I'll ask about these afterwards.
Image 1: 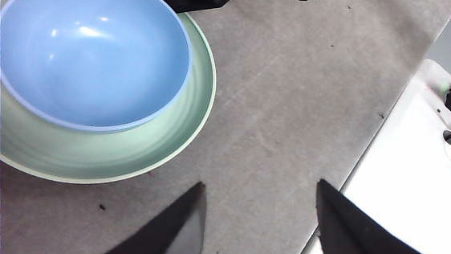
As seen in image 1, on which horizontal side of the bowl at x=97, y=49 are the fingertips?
Right
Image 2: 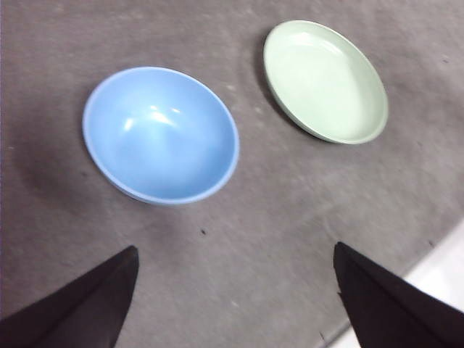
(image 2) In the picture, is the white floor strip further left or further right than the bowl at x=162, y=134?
Right
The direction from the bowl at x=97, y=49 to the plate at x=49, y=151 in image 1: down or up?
Down
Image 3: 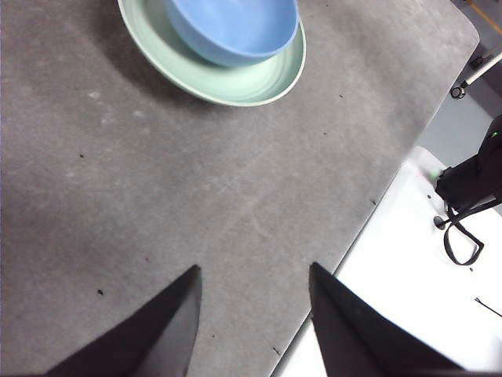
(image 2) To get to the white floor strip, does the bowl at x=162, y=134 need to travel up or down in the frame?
Down
